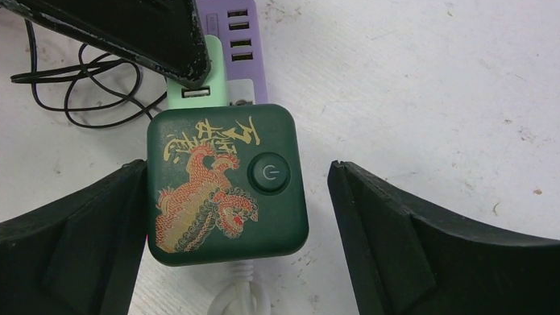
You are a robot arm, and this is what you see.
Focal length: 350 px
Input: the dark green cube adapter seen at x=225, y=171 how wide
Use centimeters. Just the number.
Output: 5.4
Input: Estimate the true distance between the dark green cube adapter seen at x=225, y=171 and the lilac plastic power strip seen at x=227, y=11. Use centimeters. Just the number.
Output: 13.0
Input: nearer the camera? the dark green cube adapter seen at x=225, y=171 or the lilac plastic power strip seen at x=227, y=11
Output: dark green cube adapter
